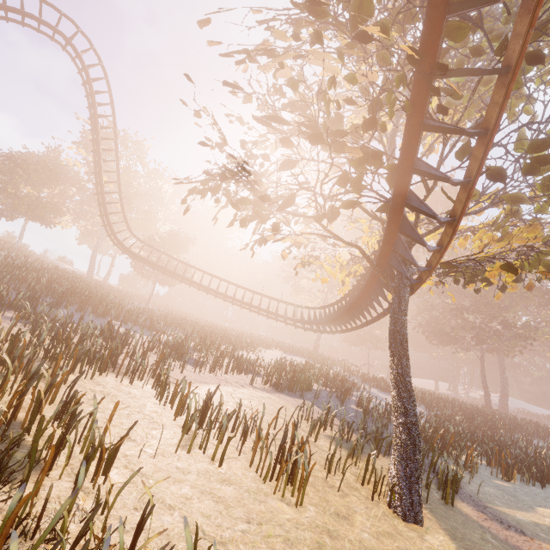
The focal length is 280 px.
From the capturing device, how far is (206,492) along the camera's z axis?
17.9 feet

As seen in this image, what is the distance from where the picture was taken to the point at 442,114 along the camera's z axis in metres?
5.79

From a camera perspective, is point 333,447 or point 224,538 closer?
point 224,538

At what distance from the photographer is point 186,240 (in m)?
38.4

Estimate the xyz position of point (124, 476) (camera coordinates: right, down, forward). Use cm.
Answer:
(-284, 380, 518)

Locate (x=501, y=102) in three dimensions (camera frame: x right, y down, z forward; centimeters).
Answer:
(393, -299, 478)

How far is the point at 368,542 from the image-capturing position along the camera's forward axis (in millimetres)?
5484

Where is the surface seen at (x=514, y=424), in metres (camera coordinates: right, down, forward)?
(25.09, 15.63, 28.83)

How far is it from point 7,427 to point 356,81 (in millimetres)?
9874

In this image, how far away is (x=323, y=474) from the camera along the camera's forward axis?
7660 mm

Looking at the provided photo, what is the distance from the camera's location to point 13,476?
441 cm

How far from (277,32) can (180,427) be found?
493 inches

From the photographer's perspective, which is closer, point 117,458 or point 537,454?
point 117,458

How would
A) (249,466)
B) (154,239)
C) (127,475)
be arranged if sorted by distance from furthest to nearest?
(154,239), (249,466), (127,475)

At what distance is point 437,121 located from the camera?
5.82 m

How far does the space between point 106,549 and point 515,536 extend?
10383mm

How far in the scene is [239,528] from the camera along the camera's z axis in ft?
15.8

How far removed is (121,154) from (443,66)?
5265cm

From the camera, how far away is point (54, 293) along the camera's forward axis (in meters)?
19.7

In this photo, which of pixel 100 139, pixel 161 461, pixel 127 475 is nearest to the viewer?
pixel 127 475

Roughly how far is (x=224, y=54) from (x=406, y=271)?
8.84 meters

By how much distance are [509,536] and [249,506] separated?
745 cm

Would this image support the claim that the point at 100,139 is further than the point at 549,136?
Yes
